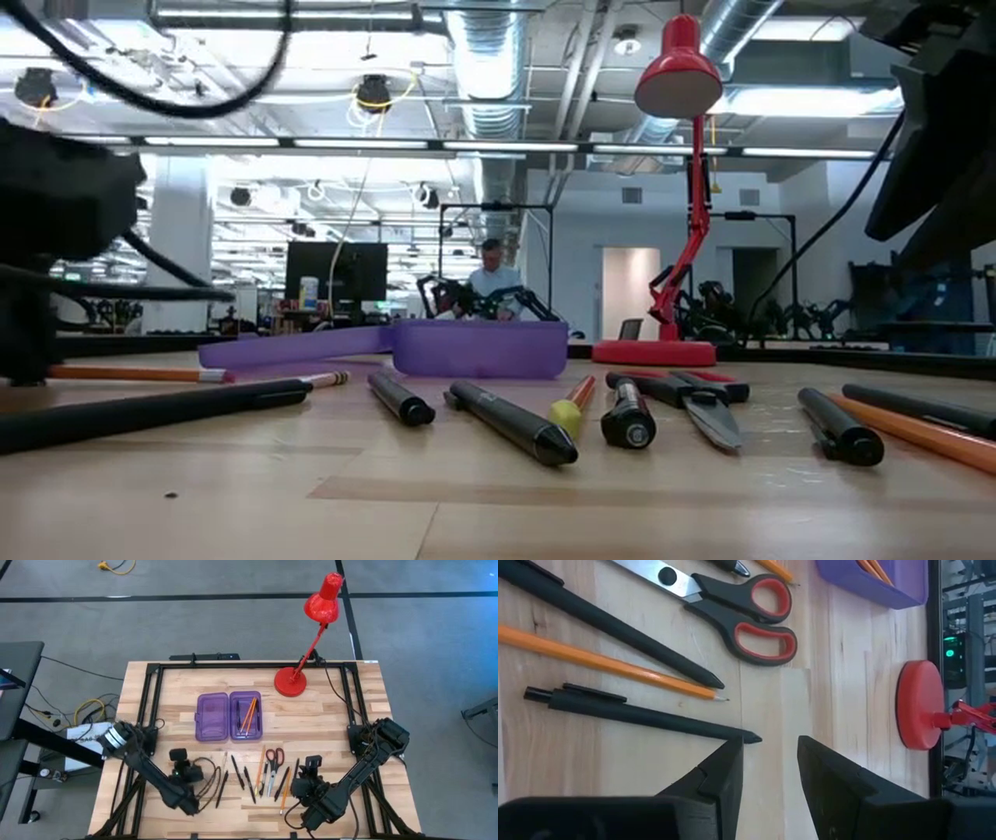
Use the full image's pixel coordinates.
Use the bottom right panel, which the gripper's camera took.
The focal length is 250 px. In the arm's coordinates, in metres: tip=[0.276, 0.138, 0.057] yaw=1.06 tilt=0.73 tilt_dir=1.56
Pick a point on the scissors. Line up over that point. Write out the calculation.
Scissors: pixel (747, 614)
Where the gripper would land: (697, 727)
Offset right in the picture ≈ 0.044 m
Offset up in the picture ≈ 0.082 m
Picture right, in the arm's axes = (cos(yaw), sin(yaw)) = (cos(1.06), sin(1.06)) = (0.489, 0.872)
Picture up, in the arm's axes = (-sin(yaw), cos(yaw)) = (-0.872, 0.489)
Move = offset right × picture right + offset up × picture up = 0.044 × (0.489, 0.872) + 0.082 × (-0.872, 0.489) = (-0.050, 0.078) m
Goal = tip + move = (0.276, 0.138) + (-0.050, 0.078) = (0.226, 0.216) m
Length of the move = √((-0.050)² + 0.078²) = 0.093 m
Lined up before moving (within 0.02 m)? 0.093 ≥ 0.02, so no
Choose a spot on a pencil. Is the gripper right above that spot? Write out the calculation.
Pencil: pixel (607, 661)
Where the gripper would land: (697, 727)
Offset right in the picture ≈ -0.052 m
Offset up in the picture ≈ 0.039 m
Picture right, in the arm's axes = (cos(yaw), sin(yaw)) = (cos(1.06), sin(1.06)) = (0.489, 0.872)
Picture up, in the arm's axes = (-sin(yaw), cos(yaw)) = (-0.872, 0.489)
Move = offset right × picture right + offset up × picture up = -0.052 × (0.489, 0.872) + 0.039 × (-0.872, 0.489) = (-0.059, -0.026) m
Goal = tip + move = (0.276, 0.138) + (-0.059, -0.026) = (0.217, 0.112) m
Length of the move = √((-0.059)² + (-0.026)²) = 0.064 m
Lined up (within 0.02 m)? 0.064 ≥ 0.02, so no
